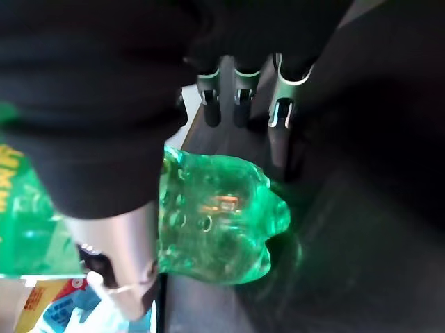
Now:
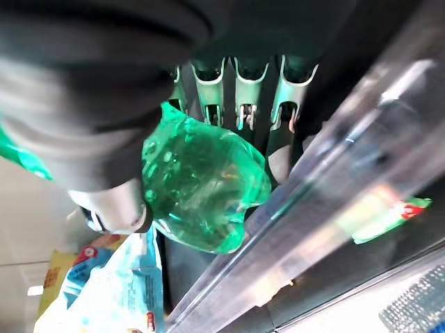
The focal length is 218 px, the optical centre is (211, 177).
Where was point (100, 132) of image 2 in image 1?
on the gripper
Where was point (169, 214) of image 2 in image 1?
moved
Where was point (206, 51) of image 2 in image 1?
on the gripper
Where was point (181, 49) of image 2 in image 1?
on the gripper
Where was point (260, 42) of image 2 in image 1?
on the gripper
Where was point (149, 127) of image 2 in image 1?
on the gripper
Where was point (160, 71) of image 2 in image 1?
on the gripper
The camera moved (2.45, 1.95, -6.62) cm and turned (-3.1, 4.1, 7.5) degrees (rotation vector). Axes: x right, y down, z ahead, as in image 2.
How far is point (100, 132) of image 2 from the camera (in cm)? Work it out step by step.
In image 1: it moves with the camera, so can't triangulate
Depth by eye ≈ 5.4 cm
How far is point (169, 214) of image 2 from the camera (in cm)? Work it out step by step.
In image 1: it moved, so can't triangulate
Depth by eye ≈ 11.1 cm
